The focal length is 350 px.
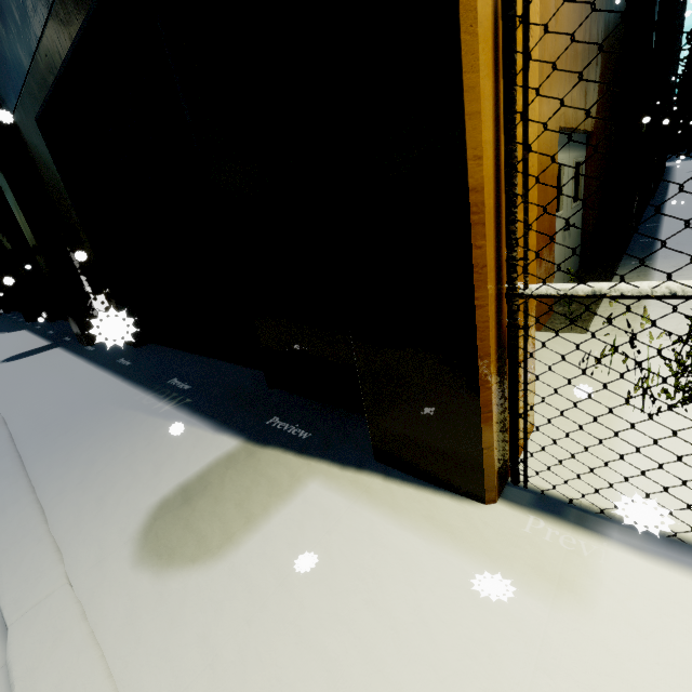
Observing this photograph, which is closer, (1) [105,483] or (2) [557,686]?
(2) [557,686]

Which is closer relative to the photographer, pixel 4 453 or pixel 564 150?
pixel 4 453

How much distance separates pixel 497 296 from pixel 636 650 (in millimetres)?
1657

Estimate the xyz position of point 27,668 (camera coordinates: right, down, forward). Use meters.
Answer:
(-1.68, 1.70, 1.82)

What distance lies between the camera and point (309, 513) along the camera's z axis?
2480 mm

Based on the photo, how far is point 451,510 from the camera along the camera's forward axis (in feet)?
7.42

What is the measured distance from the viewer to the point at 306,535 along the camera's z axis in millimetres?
2303

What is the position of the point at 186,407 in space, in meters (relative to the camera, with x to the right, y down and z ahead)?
(-2.04, 0.78, 4.43)

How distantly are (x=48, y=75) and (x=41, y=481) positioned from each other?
5850 mm

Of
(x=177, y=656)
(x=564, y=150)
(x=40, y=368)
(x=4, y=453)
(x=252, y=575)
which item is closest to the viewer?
(x=177, y=656)

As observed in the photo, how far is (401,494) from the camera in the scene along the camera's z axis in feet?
8.12

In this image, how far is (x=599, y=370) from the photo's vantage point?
347 cm

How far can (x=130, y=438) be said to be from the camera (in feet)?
13.0

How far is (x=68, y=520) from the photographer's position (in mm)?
2861

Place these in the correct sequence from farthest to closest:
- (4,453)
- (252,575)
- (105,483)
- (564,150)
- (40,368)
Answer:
(40,368), (564,150), (4,453), (105,483), (252,575)

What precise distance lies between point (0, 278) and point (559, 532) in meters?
28.7

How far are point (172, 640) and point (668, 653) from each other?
2.32 metres

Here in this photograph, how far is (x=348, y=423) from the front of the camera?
344 centimetres

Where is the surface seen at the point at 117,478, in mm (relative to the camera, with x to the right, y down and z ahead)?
(-2179, 1262, 3297)

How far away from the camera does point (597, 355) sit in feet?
12.3

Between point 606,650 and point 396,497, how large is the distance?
1252 millimetres

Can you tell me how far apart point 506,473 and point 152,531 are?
2596mm

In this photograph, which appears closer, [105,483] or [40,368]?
[105,483]
